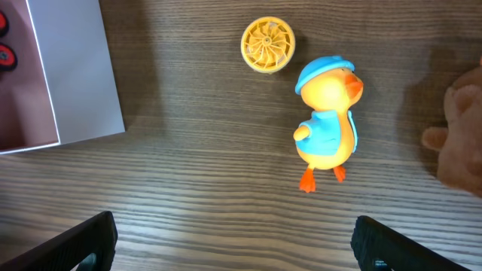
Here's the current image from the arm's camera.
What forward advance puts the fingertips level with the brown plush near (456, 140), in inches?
4.6 in

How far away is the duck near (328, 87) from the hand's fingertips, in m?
0.154 m

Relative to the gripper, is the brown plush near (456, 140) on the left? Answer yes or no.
no

